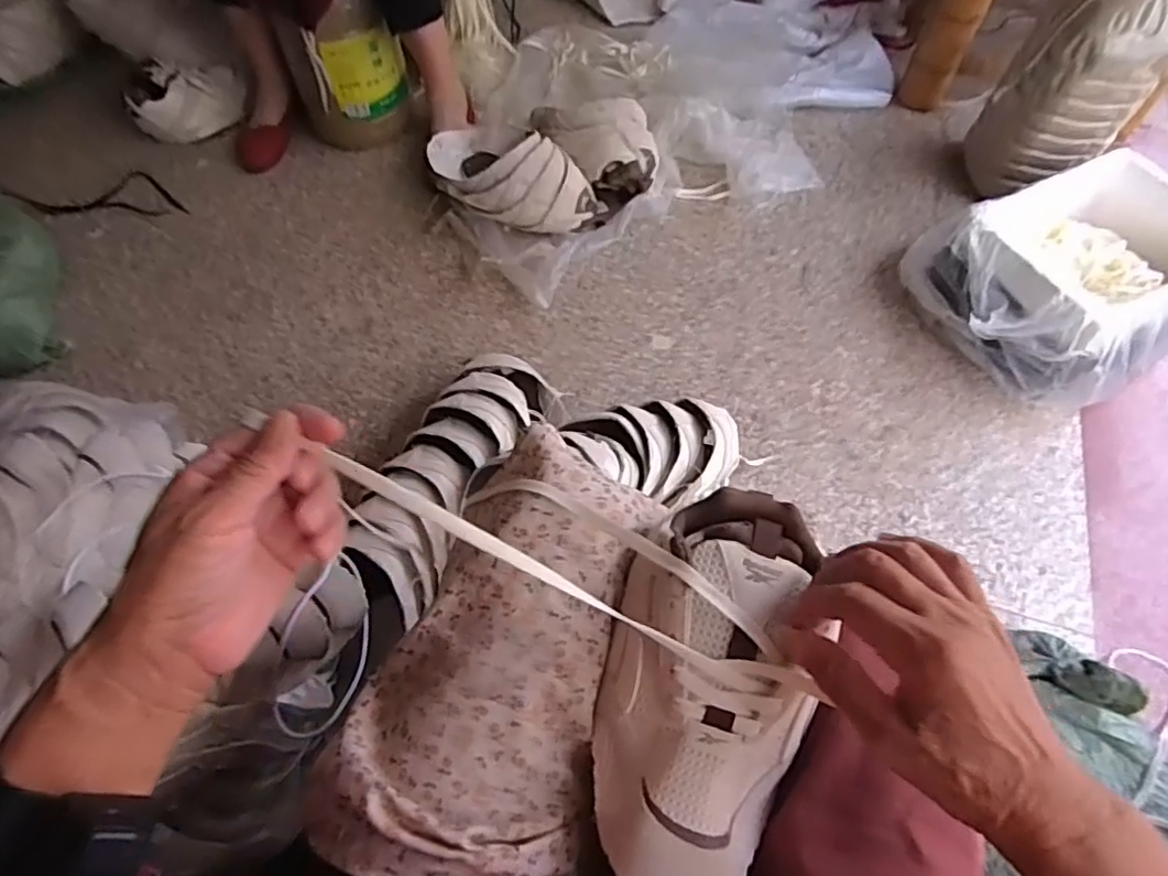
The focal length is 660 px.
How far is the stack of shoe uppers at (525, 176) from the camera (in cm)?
112.7
